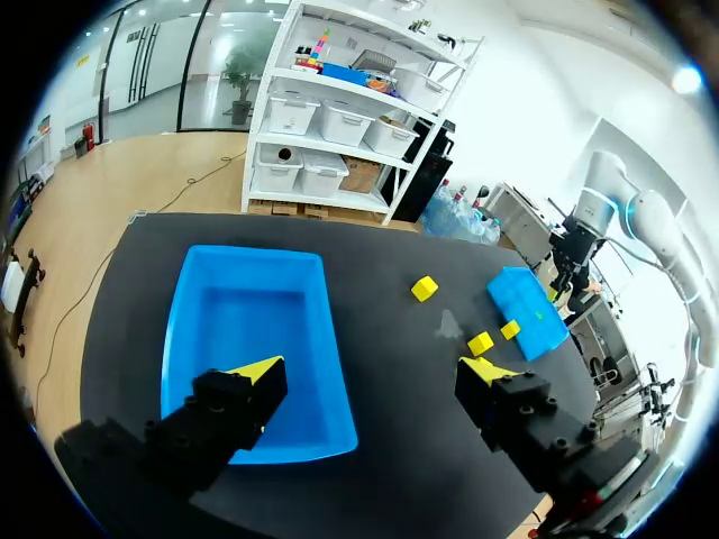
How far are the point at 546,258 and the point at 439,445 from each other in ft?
5.866

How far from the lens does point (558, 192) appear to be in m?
2.629

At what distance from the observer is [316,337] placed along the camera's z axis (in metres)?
0.264

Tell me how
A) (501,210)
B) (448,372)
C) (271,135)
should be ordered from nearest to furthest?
1. (448,372)
2. (271,135)
3. (501,210)

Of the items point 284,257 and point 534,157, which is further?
point 534,157

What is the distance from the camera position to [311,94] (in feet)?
4.150

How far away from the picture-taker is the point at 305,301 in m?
0.319

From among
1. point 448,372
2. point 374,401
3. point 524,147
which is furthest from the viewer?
point 524,147

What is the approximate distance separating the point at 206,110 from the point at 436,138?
2573mm

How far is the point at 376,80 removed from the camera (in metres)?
1.125

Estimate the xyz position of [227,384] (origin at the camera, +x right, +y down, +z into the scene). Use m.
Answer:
(-0.052, 0.040, 0.068)

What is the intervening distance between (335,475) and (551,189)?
3964 mm

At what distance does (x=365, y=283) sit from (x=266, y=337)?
18.9 centimetres

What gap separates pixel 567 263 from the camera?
392 millimetres

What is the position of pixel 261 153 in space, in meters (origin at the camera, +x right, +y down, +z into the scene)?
(-0.667, -0.741, 1.197)

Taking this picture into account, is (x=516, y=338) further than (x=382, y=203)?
No

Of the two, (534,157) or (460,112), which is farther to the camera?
(534,157)

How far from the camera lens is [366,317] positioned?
35.1 centimetres

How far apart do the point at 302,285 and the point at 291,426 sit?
0.186 m

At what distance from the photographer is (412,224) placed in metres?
2.096

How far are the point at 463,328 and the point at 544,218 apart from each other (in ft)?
8.184

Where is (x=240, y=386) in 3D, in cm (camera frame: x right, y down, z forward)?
(-4.7, 4.1, 7.0)

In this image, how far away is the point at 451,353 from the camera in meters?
0.365
